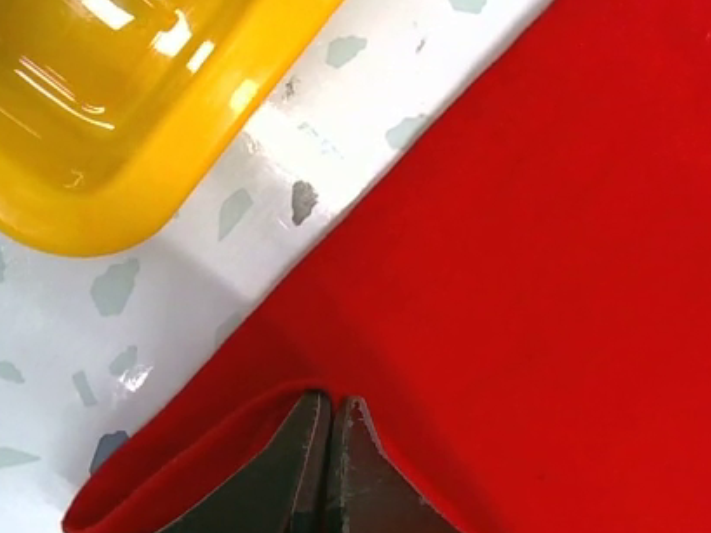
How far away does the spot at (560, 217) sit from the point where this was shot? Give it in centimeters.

21.0

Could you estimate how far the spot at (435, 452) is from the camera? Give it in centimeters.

21.5

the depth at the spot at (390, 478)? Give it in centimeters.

9.5

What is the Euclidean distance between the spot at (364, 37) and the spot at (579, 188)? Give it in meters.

0.081

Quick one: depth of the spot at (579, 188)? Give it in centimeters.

20.9

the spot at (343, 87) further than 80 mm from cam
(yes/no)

Yes.

